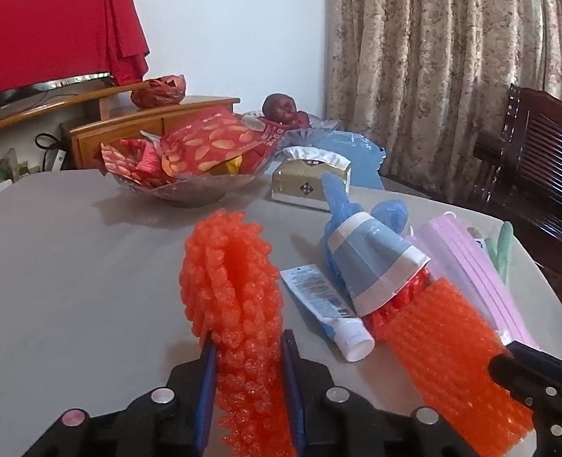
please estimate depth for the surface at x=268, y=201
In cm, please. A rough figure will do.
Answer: About 47 centimetres
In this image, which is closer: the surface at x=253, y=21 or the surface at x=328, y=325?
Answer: The surface at x=328, y=325
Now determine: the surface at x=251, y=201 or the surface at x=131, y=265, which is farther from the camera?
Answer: The surface at x=251, y=201
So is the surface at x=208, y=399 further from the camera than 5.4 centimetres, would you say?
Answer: Yes
